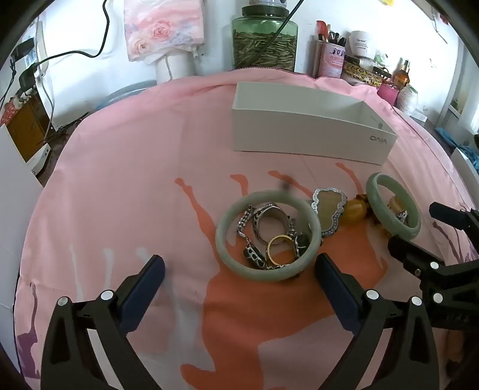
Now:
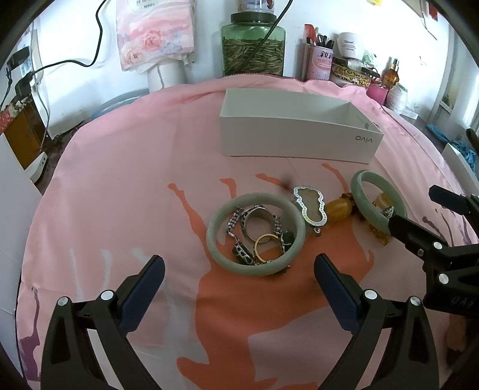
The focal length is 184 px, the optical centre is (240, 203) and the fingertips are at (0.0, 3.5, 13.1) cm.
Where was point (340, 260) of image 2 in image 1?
[354, 265]
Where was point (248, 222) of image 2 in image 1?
[261, 222]
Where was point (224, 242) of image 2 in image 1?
[234, 243]
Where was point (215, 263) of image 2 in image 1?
[224, 266]
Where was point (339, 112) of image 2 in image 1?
[353, 110]
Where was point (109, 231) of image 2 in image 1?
[111, 229]
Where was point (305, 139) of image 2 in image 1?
[321, 138]
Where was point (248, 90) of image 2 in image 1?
[259, 84]
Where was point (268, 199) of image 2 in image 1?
[282, 198]
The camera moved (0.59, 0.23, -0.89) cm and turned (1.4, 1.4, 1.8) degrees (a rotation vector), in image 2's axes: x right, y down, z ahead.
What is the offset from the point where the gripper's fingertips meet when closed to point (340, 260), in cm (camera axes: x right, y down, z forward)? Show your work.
Same point in image 1: (354, 265)
Lens distortion: too large to triangulate
Depth ≈ 11.9 cm
Right of the camera ≈ 7.6 cm
Down from the camera ≈ 4.2 cm
From the fingertips = (right, down, depth) − fingertips = (7.6, 4.2, 11.9) − (0.0, 3.5, 13.1) = (7.6, 0.7, -1.2) cm
Would closing now pinch that exact spot? no
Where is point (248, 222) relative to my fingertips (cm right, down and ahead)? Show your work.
Same point in image 1: (261, 222)
Lens distortion: small
With the camera's turn undone = (261, 222) rotated by (-1.4, -1.4, -1.8) degrees = (257, 226)
Disparity in x = 257 − 248 = 9 px, too small to triangulate
Depth ≈ 14.1 cm
Right of the camera = (x − centre x) × depth / focal length = (248 − 240) × 14.1 / 184 = 0.6 cm
Down from the camera = (y − centre y) × depth / focal length = (222 − 203) × 14.1 / 184 = 1.5 cm
From the fingertips = (right, down, depth) − fingertips = (0.6, 1.5, 14.1) − (0.0, 3.5, 13.1) = (0.6, -2.0, 1.0) cm
Would closing now pinch that exact spot? no
